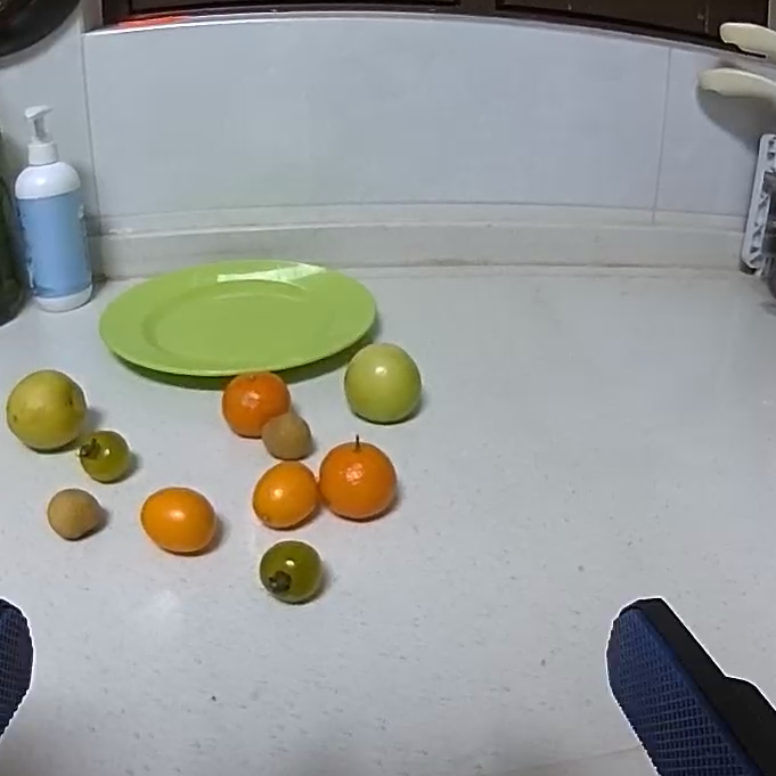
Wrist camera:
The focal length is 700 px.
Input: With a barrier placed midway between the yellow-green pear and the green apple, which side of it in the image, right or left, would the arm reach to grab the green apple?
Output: right
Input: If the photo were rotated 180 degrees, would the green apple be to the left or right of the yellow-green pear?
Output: left
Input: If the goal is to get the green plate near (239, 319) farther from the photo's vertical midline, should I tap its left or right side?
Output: right
